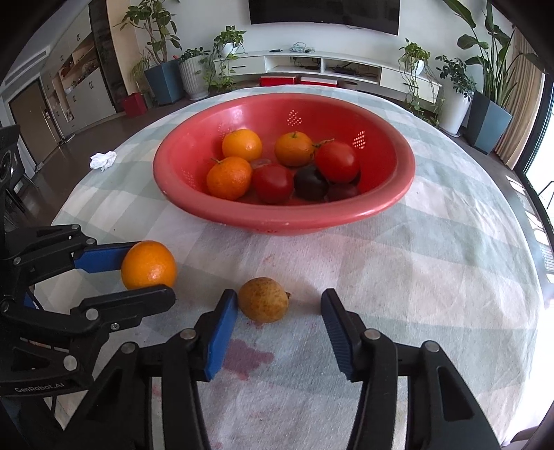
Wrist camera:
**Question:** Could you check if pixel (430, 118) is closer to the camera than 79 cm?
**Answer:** no

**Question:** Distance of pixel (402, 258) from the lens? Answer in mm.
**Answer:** roughly 138 mm

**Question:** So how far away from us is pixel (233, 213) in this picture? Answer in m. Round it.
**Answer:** roughly 0.09 m

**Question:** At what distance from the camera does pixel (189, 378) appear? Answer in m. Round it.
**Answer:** roughly 0.05 m

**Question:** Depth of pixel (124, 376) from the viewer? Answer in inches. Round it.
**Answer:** roughly 2 in

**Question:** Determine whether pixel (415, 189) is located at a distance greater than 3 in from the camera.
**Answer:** yes

